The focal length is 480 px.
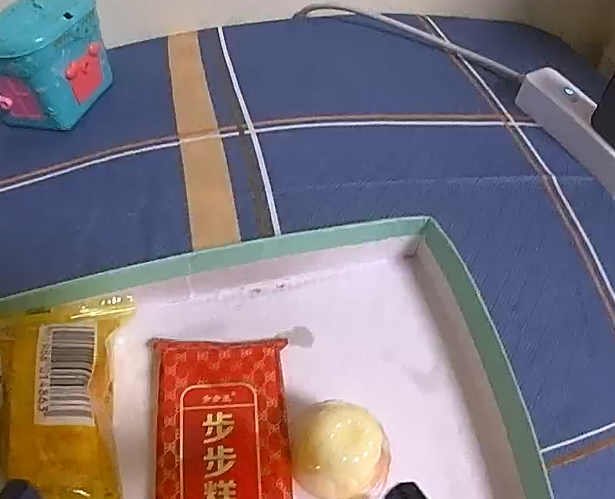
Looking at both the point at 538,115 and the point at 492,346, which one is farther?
the point at 538,115

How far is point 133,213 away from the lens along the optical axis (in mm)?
260

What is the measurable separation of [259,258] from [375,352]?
0.228ft

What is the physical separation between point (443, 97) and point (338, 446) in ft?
0.918

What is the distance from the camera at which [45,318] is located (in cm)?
18.8

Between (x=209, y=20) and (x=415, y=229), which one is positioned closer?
(x=415, y=229)

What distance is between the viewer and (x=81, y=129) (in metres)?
0.306

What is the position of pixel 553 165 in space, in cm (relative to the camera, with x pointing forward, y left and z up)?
(31.8, -18.0, 6.8)

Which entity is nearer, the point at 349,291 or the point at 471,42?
the point at 349,291

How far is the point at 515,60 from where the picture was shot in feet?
1.329

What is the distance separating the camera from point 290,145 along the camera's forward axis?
0.978 ft

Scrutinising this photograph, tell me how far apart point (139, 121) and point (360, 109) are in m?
0.150

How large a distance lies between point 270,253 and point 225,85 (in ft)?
0.557

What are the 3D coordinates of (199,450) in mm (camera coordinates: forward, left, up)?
(175, 42, -79)

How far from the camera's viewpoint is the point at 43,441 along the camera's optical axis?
14.1cm

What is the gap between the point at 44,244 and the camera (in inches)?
9.66

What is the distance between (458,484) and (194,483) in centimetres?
11.4

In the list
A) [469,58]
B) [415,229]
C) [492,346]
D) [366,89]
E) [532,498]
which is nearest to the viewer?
[532,498]

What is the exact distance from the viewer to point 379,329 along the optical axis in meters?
0.227

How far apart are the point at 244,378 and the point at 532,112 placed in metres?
0.308

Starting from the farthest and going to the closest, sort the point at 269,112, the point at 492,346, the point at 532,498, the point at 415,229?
the point at 269,112
the point at 415,229
the point at 492,346
the point at 532,498

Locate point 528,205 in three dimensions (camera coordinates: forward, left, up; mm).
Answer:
(290, -144, 34)

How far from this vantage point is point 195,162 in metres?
0.285
